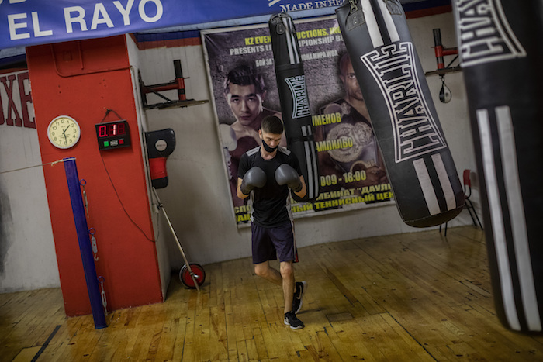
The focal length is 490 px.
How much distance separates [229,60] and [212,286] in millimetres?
2688

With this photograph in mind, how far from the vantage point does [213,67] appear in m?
5.92

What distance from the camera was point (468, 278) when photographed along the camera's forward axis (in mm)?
4254

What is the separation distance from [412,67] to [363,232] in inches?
143

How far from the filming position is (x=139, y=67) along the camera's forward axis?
559 cm

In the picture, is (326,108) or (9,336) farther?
(326,108)

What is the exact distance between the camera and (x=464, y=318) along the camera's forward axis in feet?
11.1

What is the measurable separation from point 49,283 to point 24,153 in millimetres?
1527

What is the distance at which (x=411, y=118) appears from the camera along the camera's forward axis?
2.97m

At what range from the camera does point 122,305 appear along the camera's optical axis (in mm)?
4598

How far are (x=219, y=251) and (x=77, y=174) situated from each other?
7.48 ft

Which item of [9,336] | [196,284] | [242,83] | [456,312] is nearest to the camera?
[456,312]

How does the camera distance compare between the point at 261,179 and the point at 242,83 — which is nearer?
the point at 261,179

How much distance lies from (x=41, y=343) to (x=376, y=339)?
260 centimetres

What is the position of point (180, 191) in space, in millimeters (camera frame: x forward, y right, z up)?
(6035, -1122, -134)

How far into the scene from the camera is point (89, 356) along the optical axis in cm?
346

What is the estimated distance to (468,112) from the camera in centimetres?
171

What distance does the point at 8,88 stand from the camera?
5.49 meters

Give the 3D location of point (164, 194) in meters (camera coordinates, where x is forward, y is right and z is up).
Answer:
(5.98, -1.30, -0.17)

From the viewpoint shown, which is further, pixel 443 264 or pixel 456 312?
pixel 443 264

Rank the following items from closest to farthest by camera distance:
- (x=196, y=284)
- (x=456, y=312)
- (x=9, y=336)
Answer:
(x=456, y=312), (x=9, y=336), (x=196, y=284)

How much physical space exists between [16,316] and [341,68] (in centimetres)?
449

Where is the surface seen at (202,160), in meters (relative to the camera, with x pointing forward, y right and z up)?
(6.06, -0.85, 0.26)
